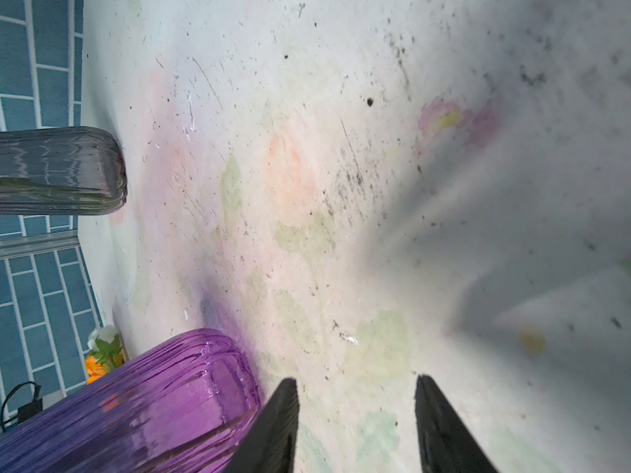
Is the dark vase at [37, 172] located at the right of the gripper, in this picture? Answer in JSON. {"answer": false}
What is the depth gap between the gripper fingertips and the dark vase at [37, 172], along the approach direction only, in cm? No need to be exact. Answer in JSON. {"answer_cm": 25}
